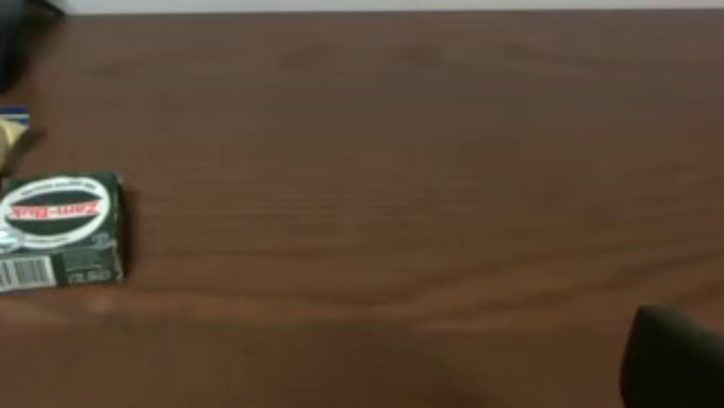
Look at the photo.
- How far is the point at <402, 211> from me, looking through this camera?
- I'd say 394mm.
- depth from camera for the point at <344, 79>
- The depth is 508mm.
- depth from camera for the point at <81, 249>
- I'd estimate 322mm.
